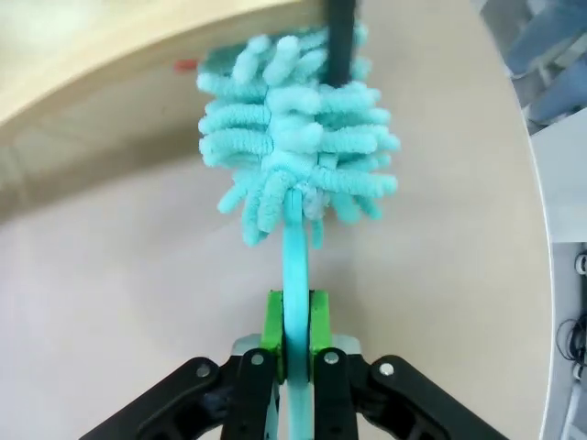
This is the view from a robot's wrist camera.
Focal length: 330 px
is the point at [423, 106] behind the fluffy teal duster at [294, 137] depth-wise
yes
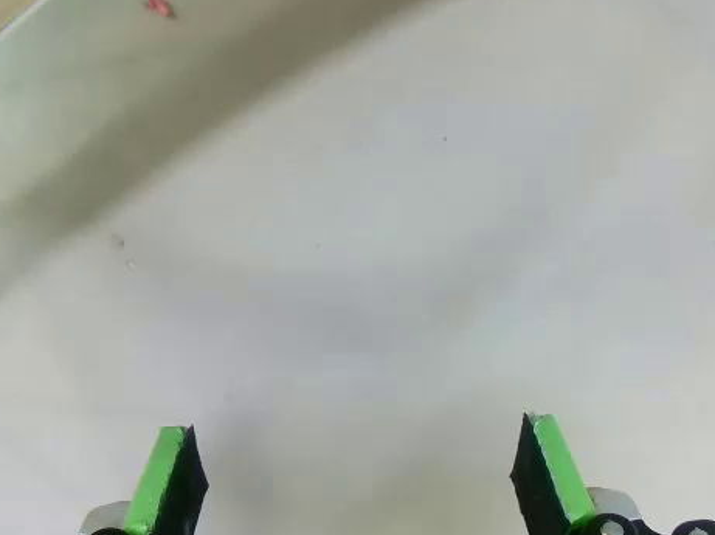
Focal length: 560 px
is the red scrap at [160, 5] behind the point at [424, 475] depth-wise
yes
